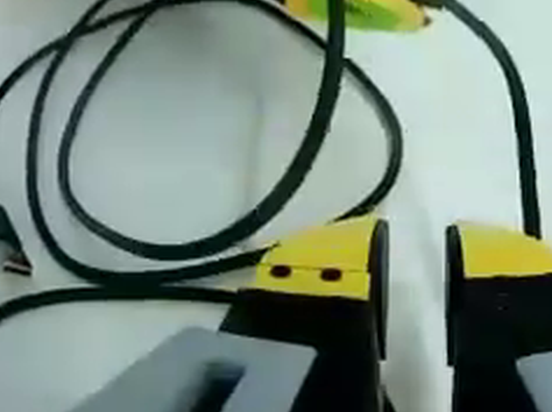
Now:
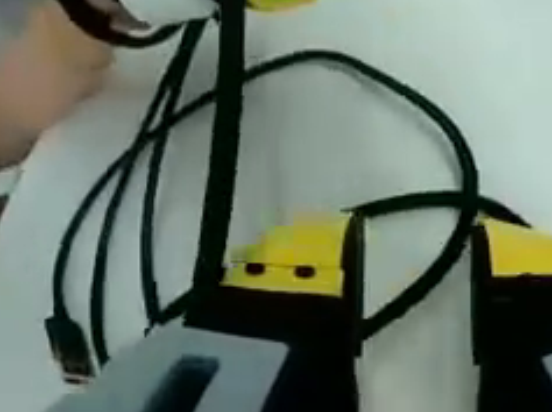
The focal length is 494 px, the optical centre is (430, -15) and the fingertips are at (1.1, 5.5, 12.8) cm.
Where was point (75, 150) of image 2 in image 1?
[4, 7]
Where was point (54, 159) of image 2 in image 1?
out of view
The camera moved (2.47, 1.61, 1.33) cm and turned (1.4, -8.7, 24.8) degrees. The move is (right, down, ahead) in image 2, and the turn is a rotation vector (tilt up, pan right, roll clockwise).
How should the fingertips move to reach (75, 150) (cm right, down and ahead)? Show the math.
Match in image 1: (4, 7)
Lens distortion: too large to triangulate
Depth ≈ 22.4 cm
Right of the camera ≈ -21.0 cm
Down from the camera ≈ 9.8 cm
Offset = (right, down, depth) - fingertips = (-21.0, 9.8, 22.4) - (1.1, 5.5, 12.8) = (-22.1, 4.3, 9.6) cm
Would the fingertips close on that exact spot? no
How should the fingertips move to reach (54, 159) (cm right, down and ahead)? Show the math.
Match in image 1: out of view, so can't triangulate
Depth ≈ 22.1 cm
Right of the camera ≈ -22.8 cm
Down from the camera ≈ 10.6 cm
Offset = (right, down, depth) - fingertips = (-22.8, 10.6, 22.1) - (1.1, 5.5, 12.8) = (-23.9, 5.1, 9.3) cm
Would the fingertips close on that exact spot? no
